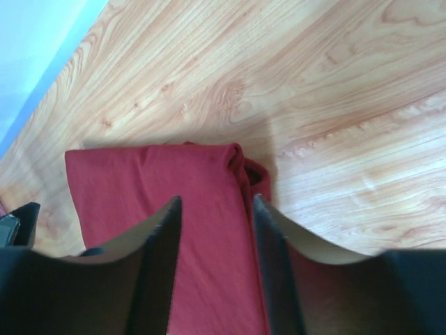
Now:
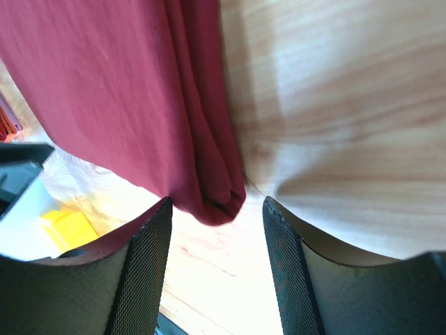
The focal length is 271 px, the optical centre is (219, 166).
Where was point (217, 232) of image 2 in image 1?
out of view
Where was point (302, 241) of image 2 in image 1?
on the gripper
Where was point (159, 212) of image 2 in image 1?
on the gripper
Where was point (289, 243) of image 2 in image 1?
on the gripper
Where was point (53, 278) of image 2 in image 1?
on the gripper
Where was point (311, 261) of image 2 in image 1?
on the gripper
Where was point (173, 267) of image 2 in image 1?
out of view
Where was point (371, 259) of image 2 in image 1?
on the gripper
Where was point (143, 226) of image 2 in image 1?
on the gripper
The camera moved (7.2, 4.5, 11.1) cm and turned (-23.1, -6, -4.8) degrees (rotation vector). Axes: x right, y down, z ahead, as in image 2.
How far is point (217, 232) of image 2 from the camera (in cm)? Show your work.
Same point in image 1: out of view, so can't triangulate
Depth ~ 21.8 cm
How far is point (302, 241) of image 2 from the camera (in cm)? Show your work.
Same point in image 1: it moves with the camera, so can't triangulate
Depth ~ 8.5 cm
